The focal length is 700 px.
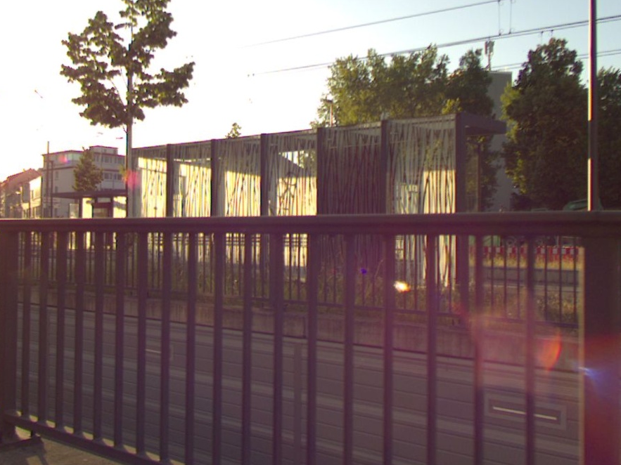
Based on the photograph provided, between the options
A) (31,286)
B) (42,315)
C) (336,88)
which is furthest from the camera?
(336,88)

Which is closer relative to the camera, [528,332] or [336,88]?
[528,332]

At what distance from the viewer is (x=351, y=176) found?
38.4 ft

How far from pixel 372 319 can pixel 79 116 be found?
7.66 m

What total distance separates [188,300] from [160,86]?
4284 millimetres

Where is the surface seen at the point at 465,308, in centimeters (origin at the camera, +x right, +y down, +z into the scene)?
(174, 83, 836)

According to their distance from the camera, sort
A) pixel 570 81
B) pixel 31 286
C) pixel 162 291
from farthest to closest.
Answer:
pixel 570 81
pixel 31 286
pixel 162 291

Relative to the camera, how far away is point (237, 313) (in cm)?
884

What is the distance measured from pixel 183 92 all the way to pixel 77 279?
4126mm

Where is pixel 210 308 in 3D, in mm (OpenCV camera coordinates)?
(-1331, 973, 9203)

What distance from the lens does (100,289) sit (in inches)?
428

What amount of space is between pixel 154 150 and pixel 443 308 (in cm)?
825

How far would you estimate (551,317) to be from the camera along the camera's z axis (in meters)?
7.68

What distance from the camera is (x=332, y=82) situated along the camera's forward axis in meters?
74.6

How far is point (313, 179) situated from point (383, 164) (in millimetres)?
1260

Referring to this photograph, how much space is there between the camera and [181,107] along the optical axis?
13.8m

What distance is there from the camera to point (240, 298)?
29.6 feet

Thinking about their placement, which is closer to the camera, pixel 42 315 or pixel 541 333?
pixel 541 333

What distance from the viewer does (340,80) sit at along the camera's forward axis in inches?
2928

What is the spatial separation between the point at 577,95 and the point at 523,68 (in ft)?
16.3

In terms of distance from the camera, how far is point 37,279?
11.7 m

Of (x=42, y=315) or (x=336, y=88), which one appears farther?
(x=336, y=88)

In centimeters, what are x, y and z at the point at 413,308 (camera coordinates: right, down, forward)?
(107, 78, 774)
